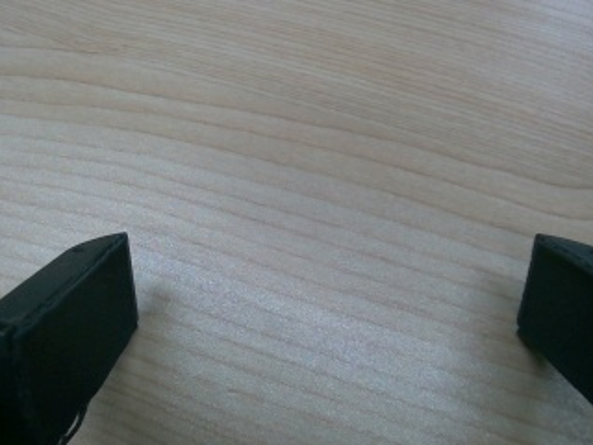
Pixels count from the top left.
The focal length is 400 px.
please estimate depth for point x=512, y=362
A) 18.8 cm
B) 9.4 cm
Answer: B) 9.4 cm
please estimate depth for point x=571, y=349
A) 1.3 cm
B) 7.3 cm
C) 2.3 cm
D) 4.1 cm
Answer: B) 7.3 cm
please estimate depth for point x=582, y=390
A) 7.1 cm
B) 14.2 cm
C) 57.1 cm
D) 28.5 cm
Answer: A) 7.1 cm
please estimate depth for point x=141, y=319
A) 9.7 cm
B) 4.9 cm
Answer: A) 9.7 cm
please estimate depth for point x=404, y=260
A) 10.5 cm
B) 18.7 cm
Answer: A) 10.5 cm
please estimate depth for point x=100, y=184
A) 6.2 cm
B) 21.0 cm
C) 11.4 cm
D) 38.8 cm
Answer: C) 11.4 cm
